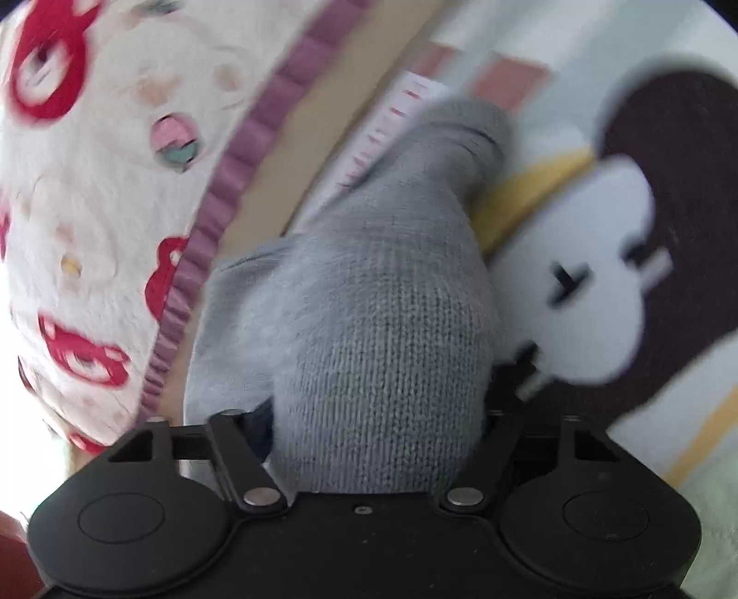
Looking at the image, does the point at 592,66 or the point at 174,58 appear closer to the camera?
the point at 592,66

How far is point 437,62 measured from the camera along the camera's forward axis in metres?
0.234

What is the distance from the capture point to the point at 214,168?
0.382m

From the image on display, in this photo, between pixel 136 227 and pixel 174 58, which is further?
pixel 136 227

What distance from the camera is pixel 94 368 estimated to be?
0.577 m

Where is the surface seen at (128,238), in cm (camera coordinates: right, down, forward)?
(-34.5, -12.1, 41.5)

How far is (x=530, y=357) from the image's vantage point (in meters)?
0.125

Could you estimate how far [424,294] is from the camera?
3.72 inches

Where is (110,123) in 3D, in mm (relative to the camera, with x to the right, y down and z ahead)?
(-322, -252, 297)

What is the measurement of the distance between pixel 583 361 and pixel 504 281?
5.3 cm

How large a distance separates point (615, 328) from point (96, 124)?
21.17 inches

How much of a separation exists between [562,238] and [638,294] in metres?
0.041

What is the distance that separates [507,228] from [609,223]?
0.171ft

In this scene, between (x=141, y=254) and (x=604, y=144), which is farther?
(x=141, y=254)

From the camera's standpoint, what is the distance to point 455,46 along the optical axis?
0.216m

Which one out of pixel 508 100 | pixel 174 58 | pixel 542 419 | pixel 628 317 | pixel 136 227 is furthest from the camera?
pixel 136 227

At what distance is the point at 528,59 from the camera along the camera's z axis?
0.143 m

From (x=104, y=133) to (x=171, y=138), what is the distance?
103 millimetres

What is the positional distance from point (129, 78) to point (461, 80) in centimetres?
37.9

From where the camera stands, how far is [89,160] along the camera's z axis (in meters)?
0.319

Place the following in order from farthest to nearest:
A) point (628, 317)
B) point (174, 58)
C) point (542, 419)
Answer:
1. point (174, 58)
2. point (542, 419)
3. point (628, 317)

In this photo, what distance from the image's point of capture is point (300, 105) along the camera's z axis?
1.145 feet

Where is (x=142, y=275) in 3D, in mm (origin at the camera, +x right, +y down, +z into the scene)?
(-348, -71, 464)
